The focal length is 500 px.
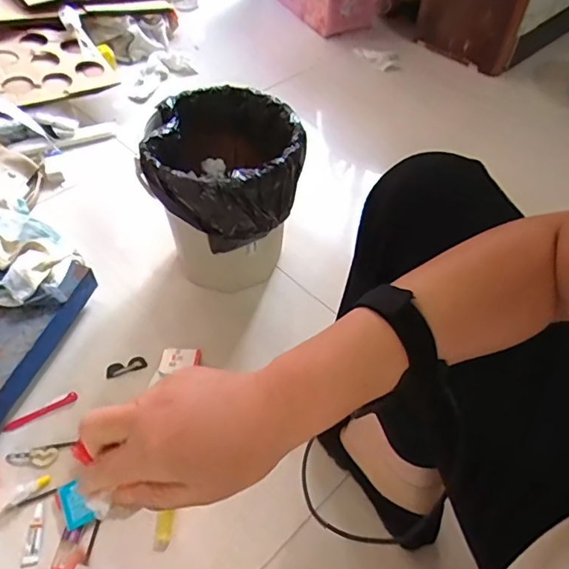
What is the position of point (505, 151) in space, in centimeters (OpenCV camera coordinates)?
(52.2, -31.4, 119.2)

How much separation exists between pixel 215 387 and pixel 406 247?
20.5 centimetres

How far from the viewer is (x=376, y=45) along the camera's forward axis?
1.36m

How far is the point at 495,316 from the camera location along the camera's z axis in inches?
13.20

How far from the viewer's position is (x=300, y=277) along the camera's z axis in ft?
3.04

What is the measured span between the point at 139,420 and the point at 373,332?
15.1 centimetres

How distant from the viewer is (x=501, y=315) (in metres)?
0.33

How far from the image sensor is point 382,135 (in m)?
1.31

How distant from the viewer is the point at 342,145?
1.48 meters

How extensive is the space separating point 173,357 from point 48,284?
0.758 ft

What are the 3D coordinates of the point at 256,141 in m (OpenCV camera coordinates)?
(-0.045, -0.234, 0.824)

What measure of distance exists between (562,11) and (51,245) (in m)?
1.35

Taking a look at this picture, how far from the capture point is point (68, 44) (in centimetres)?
123.0

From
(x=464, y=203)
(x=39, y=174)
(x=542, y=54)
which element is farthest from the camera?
(x=542, y=54)

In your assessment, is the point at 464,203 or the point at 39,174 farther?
the point at 39,174

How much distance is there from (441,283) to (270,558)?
47.3cm

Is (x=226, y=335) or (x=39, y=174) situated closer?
(x=226, y=335)

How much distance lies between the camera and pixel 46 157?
108.4cm

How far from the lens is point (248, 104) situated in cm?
79.5

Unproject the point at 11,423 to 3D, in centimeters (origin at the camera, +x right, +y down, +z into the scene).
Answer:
(-39.8, 20.3, 73.5)

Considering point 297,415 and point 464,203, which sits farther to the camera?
point 464,203

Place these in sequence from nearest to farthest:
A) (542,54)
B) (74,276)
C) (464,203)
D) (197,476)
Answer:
(197,476)
(464,203)
(74,276)
(542,54)

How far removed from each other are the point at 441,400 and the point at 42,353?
0.61m
